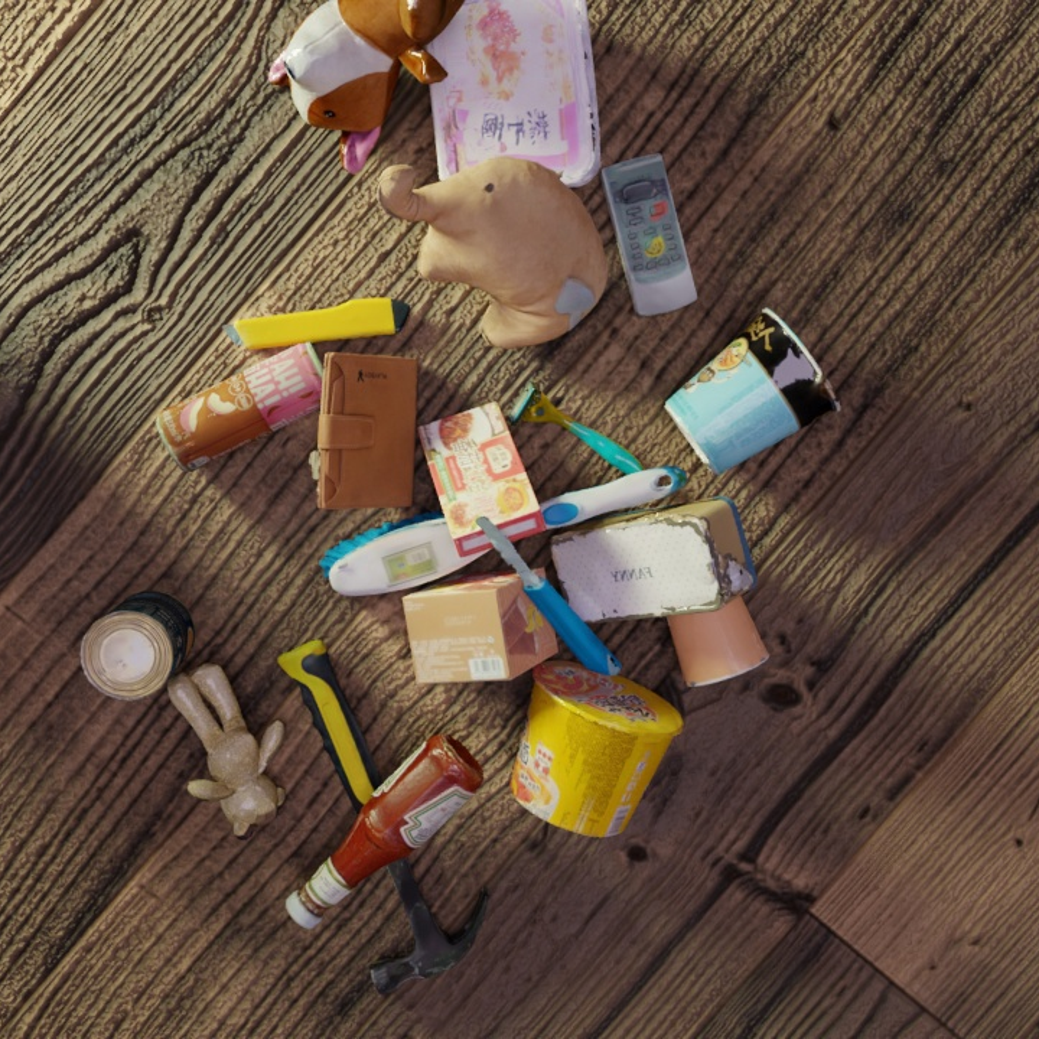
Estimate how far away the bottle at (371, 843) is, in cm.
114.1
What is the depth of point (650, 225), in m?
1.146
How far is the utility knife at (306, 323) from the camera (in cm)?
114.5
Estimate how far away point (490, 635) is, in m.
1.087
